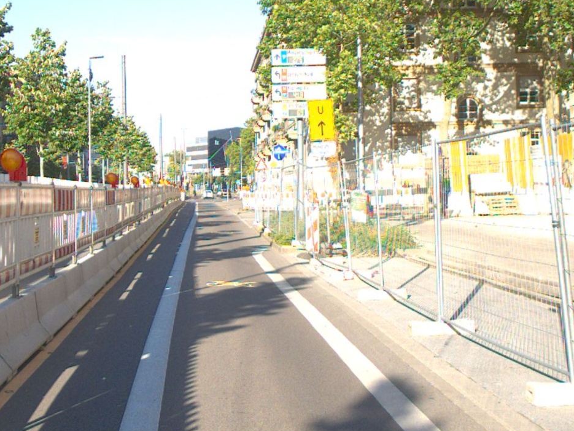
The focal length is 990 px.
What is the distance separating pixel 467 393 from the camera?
803 centimetres

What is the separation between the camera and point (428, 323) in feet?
38.7

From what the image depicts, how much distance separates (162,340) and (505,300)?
5.46 meters

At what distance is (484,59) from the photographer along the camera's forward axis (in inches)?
2350

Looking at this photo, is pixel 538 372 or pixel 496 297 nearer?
pixel 538 372

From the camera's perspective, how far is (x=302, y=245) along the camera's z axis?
24447 millimetres

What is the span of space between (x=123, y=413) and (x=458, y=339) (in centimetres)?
472

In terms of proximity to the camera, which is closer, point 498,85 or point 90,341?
point 90,341

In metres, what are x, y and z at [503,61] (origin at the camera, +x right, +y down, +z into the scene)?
(12.83, -8.70, 59.73)

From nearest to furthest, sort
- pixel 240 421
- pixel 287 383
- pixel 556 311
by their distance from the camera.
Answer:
pixel 240 421
pixel 287 383
pixel 556 311

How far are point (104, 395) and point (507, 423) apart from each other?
3.01m

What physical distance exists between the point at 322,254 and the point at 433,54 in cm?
4078

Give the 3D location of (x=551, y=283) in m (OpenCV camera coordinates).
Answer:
(3.81, 0.92, 14.64)

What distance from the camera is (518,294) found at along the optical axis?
14.4 m

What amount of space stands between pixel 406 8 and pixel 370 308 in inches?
1723

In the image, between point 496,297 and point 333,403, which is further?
point 496,297

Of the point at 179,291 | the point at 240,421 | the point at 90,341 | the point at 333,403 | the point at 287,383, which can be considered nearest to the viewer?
the point at 240,421

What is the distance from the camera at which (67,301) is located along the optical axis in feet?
39.0

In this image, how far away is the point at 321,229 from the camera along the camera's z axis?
2572 centimetres

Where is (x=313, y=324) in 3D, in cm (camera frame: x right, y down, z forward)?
(31, 124, 1192)

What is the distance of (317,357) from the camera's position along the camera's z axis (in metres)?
9.55

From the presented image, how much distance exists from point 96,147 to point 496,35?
2525 cm

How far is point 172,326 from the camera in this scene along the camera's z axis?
11.6 m
